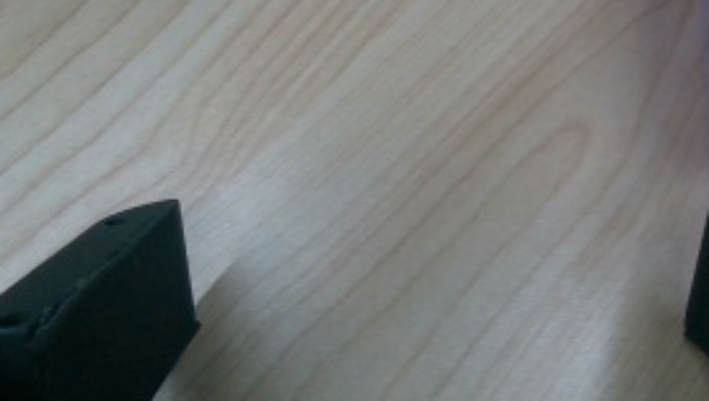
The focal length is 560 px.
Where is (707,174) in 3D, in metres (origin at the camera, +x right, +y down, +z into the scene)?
(0.070, -0.005, 0.106)

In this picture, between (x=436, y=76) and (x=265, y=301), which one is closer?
(x=265, y=301)

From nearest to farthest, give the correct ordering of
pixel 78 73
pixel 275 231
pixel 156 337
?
pixel 156 337
pixel 275 231
pixel 78 73

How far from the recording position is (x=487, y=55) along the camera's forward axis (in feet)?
0.400

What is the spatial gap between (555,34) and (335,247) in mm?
69

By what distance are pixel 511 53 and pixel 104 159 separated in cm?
8.8

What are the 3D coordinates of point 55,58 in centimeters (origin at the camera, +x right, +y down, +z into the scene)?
(-6.6, -3.1, 12.8)

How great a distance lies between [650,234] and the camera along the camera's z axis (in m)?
0.101

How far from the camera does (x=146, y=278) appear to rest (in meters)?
0.078

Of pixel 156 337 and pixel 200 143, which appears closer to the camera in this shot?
pixel 156 337

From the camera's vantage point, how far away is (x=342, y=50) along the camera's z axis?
0.125m

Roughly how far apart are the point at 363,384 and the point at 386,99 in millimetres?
58

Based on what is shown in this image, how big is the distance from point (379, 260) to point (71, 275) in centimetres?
5.1

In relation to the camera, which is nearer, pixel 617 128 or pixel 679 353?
pixel 679 353

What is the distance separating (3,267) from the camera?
0.106 meters

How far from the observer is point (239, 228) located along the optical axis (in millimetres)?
107

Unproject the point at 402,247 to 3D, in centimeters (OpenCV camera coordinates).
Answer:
(0.9, 0.9, 10.3)

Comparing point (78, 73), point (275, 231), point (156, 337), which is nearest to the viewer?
point (156, 337)

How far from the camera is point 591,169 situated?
0.354 ft

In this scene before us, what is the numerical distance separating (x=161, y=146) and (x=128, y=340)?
0.171 feet

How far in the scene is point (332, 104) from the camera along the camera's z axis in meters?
0.118

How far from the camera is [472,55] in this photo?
0.401 ft

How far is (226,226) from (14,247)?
0.039 metres
